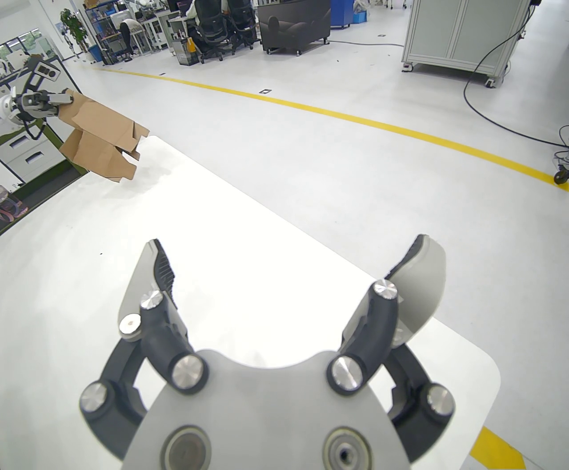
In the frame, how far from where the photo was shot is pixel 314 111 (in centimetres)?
192.0

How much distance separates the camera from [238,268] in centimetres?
36.5

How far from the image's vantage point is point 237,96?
231.4 centimetres

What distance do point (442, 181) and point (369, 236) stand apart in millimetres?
623

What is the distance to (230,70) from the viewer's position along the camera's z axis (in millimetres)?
2868

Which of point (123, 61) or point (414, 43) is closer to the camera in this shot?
point (414, 43)

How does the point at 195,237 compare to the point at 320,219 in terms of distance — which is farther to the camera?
the point at 320,219

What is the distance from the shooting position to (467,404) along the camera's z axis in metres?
0.207

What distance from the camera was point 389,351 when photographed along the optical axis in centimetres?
6.4

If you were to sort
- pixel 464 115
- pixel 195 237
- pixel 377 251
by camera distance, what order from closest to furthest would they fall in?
pixel 195 237
pixel 377 251
pixel 464 115

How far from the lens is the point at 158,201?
507mm

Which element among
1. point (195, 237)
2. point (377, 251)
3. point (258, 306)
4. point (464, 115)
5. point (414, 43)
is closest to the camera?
point (258, 306)

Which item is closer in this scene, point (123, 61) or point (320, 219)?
point (320, 219)

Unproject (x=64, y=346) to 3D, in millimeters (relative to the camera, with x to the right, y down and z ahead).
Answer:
(-369, 211, 325)

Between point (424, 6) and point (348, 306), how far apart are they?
2733mm

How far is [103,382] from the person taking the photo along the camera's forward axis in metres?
0.063

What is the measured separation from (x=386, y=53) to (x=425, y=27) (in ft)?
3.520

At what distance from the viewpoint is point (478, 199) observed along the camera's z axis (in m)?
1.106

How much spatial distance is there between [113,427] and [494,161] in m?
1.937

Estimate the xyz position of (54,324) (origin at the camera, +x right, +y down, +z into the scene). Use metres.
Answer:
(-0.417, 0.186, 0.352)

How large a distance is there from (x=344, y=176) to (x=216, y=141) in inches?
44.07

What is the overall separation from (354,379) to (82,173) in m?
1.241

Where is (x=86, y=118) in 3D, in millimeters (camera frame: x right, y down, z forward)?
(-451, -244, 460)
